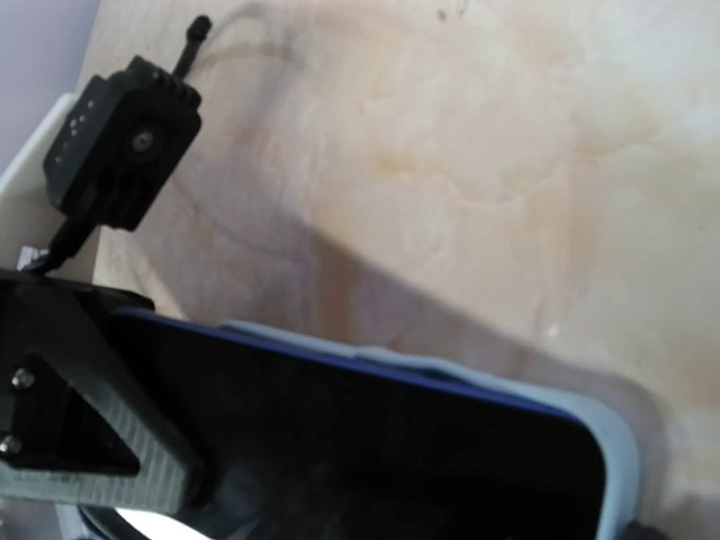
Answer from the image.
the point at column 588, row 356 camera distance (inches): 4.3
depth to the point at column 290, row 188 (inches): 8.0
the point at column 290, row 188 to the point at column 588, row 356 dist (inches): 5.0
